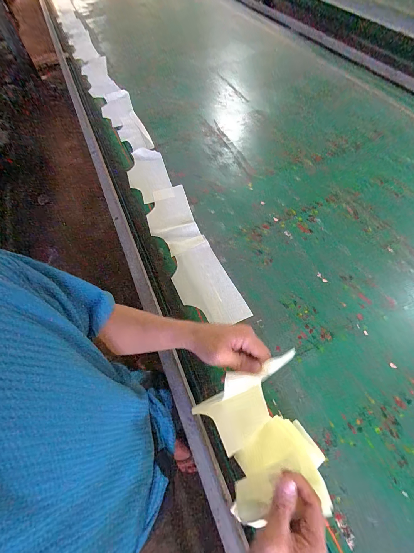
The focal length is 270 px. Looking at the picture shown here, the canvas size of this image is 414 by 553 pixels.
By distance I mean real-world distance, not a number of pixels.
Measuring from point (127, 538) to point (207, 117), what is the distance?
129.2 centimetres

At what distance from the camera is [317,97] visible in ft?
3.862

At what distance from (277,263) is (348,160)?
476 millimetres

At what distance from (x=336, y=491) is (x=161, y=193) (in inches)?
33.06

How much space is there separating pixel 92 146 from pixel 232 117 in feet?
1.883

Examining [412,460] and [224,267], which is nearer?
[412,460]

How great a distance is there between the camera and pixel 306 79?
1.164 metres

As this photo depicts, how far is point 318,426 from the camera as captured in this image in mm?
507

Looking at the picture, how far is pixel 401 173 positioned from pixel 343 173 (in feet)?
0.543

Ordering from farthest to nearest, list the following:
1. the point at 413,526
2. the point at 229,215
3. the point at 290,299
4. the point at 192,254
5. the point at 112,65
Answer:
the point at 112,65
the point at 229,215
the point at 192,254
the point at 290,299
the point at 413,526

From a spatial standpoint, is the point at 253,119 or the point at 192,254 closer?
the point at 192,254

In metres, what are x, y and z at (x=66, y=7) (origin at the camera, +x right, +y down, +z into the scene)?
(-1.014, -1.938, 1.921)

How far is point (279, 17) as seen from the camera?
1255mm

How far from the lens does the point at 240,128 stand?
1092 millimetres

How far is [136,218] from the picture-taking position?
2.736 ft

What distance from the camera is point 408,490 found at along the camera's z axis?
0.452m

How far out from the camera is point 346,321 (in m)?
0.610

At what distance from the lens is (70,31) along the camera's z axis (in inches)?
64.39

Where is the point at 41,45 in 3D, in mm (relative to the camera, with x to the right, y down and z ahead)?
(-1247, -1735, 2004)

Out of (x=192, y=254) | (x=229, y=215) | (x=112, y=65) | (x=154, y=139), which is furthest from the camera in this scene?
(x=112, y=65)

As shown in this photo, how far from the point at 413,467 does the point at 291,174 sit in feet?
2.557

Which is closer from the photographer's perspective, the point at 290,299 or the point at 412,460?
the point at 412,460

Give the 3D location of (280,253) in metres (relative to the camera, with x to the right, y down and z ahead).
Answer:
(0.202, -0.063, 0.728)
